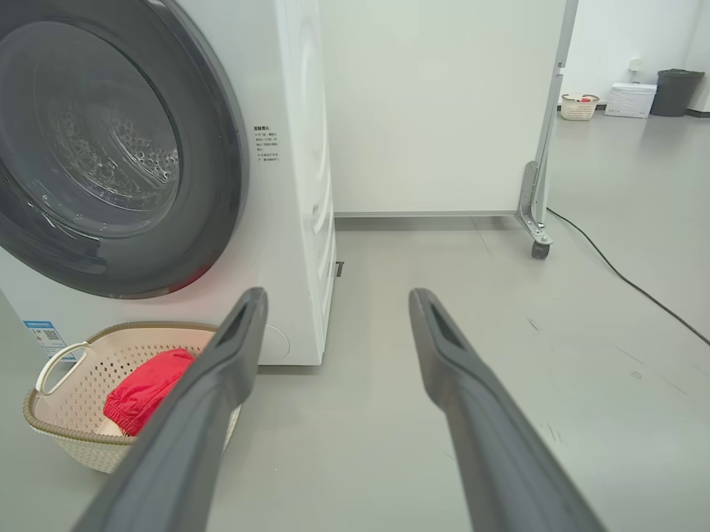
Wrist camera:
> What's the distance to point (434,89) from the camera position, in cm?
Estimated at 104.4 cm.
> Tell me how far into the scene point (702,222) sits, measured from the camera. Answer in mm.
About 1280 mm from the camera.
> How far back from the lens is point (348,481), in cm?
Its depth is about 52.2 cm.
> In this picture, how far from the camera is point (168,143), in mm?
I'd estimate 509 mm.
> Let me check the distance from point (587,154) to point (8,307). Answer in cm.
~259.8 cm
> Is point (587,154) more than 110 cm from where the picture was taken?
yes
